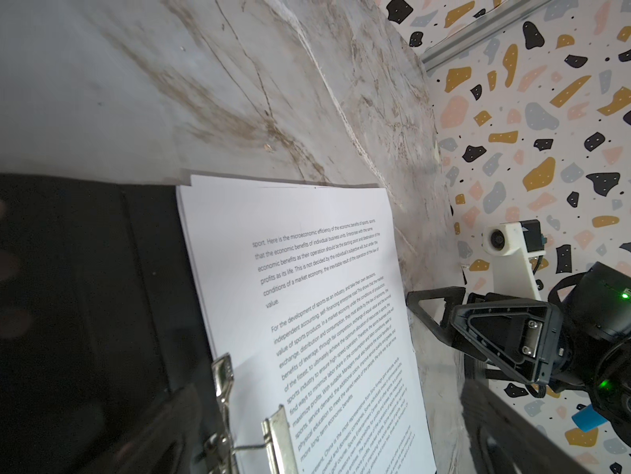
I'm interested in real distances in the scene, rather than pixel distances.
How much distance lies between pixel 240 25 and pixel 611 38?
608 millimetres

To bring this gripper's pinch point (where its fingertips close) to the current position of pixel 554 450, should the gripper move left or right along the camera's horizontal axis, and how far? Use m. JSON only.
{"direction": "right", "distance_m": 0.051}

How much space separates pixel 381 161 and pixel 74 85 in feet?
0.855

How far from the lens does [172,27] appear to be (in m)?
0.135

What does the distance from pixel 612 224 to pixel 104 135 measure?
2.284 ft

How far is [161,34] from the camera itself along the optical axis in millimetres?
131

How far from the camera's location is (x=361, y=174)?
0.260m

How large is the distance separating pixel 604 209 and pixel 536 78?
254 mm

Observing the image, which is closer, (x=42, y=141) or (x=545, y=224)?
(x=42, y=141)

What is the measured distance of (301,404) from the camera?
0.153 metres

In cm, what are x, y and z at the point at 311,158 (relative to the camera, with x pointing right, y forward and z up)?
(-0.2, 20.3, 5.5)

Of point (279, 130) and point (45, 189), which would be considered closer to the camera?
point (45, 189)

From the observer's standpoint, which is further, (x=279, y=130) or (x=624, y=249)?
(x=624, y=249)

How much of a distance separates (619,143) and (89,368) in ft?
2.312

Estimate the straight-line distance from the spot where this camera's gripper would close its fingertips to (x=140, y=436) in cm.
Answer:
5.6

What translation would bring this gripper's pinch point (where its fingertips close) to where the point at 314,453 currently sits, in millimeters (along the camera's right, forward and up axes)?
(-5, 62, -67)

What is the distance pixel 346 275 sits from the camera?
0.691ft

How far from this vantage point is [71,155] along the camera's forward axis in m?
0.097

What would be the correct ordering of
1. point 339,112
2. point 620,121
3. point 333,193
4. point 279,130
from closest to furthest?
point 279,130 < point 333,193 < point 339,112 < point 620,121

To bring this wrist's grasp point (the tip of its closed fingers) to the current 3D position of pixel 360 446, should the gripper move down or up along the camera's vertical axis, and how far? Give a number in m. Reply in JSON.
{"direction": "down", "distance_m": 0.091}

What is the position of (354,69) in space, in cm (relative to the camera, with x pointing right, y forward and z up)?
(4.2, 28.4, 16.5)

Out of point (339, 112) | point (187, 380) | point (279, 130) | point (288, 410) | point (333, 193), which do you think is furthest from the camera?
point (339, 112)

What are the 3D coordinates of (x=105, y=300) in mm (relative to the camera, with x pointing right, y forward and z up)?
(-73, 96, -21)

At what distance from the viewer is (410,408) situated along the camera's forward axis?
258 millimetres

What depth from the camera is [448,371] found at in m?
0.369

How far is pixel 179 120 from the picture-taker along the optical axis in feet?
0.422

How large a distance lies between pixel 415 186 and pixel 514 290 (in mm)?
179
